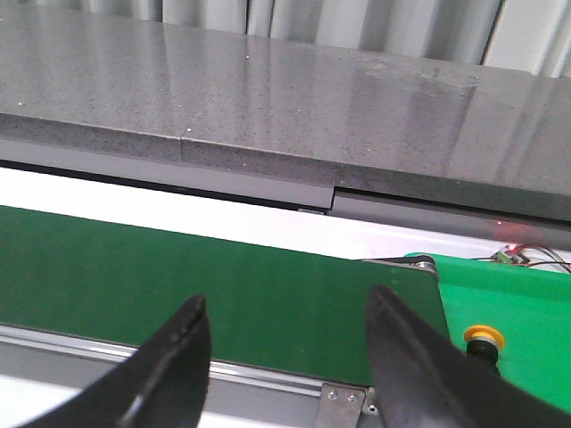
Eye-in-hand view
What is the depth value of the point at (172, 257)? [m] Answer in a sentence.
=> The camera is separated from the point at (172, 257) by 0.442 m.
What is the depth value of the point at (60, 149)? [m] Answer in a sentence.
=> The camera is separated from the point at (60, 149) by 0.637 m.
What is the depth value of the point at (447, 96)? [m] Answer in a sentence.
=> The camera is separated from the point at (447, 96) by 0.841 m.
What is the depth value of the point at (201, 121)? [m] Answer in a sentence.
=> The camera is separated from the point at (201, 121) by 0.642 m.
